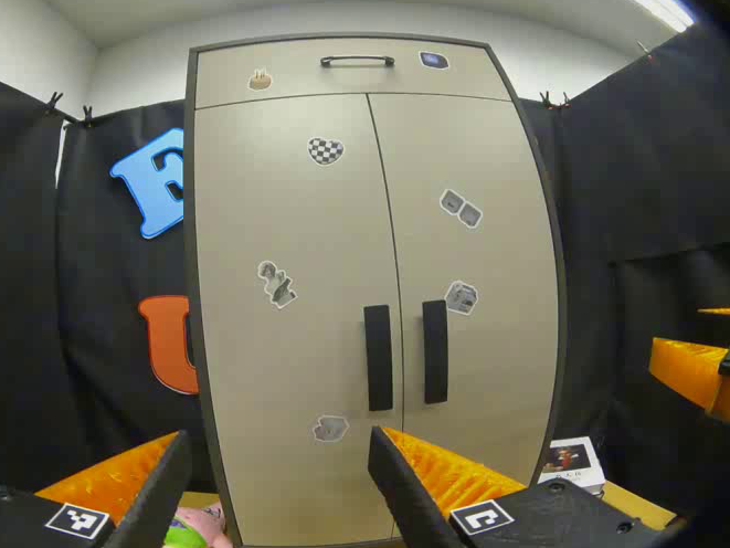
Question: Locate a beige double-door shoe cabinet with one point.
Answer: x=373, y=288

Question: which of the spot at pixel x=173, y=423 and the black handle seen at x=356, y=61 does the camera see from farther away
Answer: spot at pixel x=173, y=423

